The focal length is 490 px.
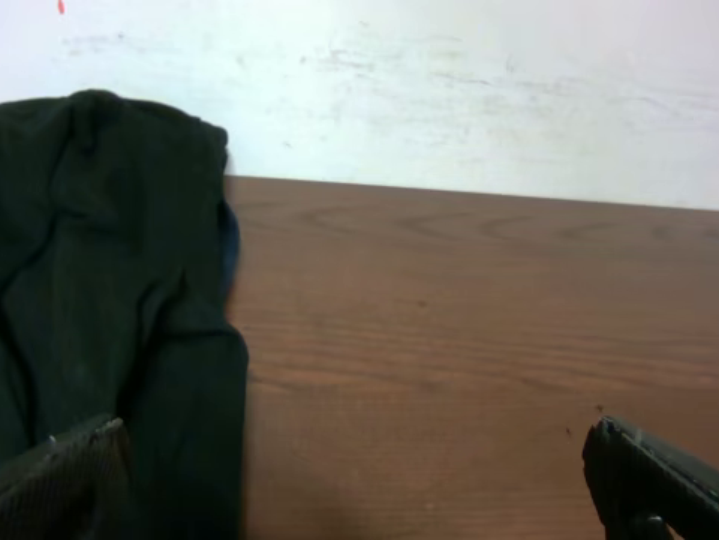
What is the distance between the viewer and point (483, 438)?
0.302 m

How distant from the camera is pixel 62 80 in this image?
515 mm

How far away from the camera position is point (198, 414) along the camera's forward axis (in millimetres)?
271

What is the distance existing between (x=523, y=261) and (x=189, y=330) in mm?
345

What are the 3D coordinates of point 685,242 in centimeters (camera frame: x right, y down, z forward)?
(40.5, -3.4, 59.8)

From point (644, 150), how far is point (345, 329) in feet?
1.704

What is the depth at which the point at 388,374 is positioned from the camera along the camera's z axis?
340 mm

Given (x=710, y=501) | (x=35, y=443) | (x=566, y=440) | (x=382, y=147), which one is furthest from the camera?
(x=382, y=147)

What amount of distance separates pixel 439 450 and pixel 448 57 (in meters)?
0.439

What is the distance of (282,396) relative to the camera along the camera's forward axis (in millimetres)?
310

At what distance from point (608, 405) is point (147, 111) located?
44.4 cm

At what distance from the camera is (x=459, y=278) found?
459 millimetres

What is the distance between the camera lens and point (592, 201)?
67.2cm

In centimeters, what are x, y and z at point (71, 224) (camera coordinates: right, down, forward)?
(-19.2, -3.0, 32.3)

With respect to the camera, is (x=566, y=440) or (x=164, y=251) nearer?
(x=566, y=440)

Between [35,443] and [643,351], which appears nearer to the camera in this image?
[35,443]

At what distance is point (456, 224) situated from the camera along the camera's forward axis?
557 millimetres
